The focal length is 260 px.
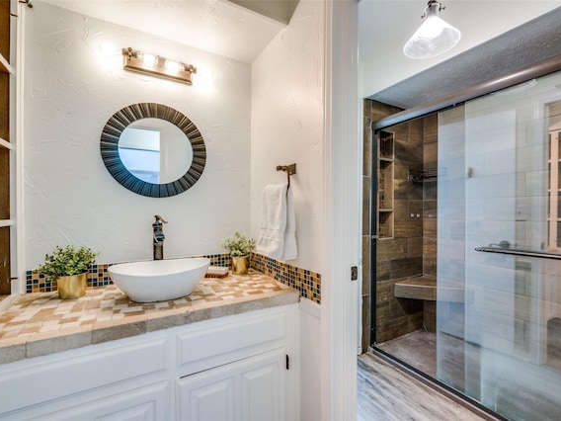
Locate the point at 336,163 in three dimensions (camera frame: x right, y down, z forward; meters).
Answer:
(0.24, -0.20, 1.14)

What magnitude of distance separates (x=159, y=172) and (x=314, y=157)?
92 cm

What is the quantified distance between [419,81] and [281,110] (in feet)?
4.09

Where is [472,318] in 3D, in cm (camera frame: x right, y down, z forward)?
(153, 87, 214)

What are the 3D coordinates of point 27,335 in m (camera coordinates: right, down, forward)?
(-0.81, 0.40, 0.80)

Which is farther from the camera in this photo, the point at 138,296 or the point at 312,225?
the point at 312,225

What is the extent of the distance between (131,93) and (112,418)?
4.99 feet

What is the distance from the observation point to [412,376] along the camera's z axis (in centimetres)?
197

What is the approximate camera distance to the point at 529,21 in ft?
4.54

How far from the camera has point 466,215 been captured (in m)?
2.27

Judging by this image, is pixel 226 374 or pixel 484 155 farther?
pixel 484 155

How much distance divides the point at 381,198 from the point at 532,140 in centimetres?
106

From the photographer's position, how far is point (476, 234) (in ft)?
7.28

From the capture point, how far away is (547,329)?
1.81 meters

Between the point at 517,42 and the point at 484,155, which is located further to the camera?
the point at 484,155

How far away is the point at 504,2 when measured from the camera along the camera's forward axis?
4.76 feet

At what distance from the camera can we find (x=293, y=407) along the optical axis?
4.27 ft

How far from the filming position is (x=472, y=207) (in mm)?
2229

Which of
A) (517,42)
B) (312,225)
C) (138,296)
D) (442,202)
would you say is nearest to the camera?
(138,296)

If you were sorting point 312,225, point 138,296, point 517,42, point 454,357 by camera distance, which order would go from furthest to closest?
point 454,357 → point 517,42 → point 312,225 → point 138,296

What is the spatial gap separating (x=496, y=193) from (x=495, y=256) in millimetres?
497

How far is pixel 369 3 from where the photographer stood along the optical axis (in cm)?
152

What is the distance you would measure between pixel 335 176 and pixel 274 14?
0.97 m
